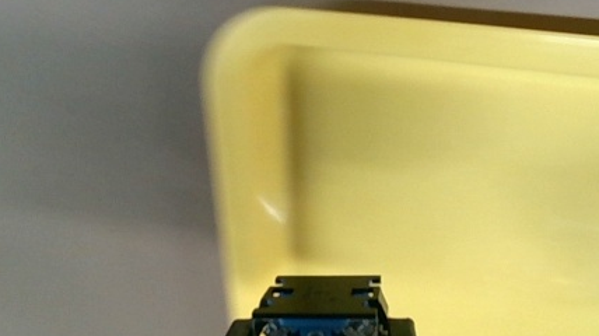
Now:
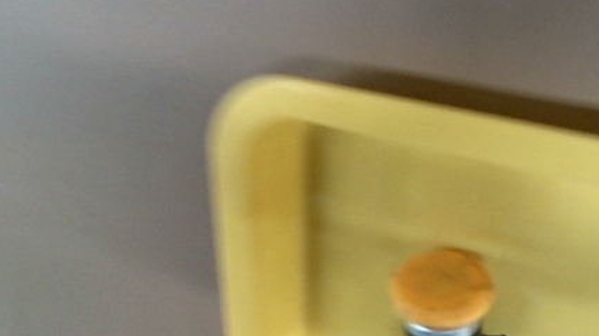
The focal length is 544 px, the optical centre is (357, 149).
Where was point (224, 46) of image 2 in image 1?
out of view
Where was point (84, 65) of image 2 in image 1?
[59, 18]
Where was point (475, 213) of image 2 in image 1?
[436, 109]
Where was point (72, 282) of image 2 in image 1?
[50, 240]
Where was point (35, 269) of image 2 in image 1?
[8, 234]
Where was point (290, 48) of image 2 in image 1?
out of view
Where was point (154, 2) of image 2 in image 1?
out of view
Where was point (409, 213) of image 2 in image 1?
[380, 118]
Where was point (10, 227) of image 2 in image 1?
out of view
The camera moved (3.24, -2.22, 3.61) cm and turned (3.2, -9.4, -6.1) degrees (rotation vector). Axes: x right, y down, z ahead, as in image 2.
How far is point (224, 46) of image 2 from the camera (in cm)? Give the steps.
In image 1: out of view, so can't triangulate
Estimated depth ≈ 21.3 cm
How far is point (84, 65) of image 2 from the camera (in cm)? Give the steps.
In image 1: (59, 18)
Lens distortion: small
Corrected for the turn = (59, 18) rotated by (-3.2, 9.4, 6.1) degrees = (181, 34)
Parallax in x = 181 − 84 = 97 px
Pixels from centre = 181 − 357 = -176 px
Depth = (focal length × move right − pixels from centre × move ahead) / parallax = (544 × 3.24 − (-176) × 3.61) / 97 = (1762.56 − (-635.36)) / 97 = 2397.92 / 97 = 24.7 cm
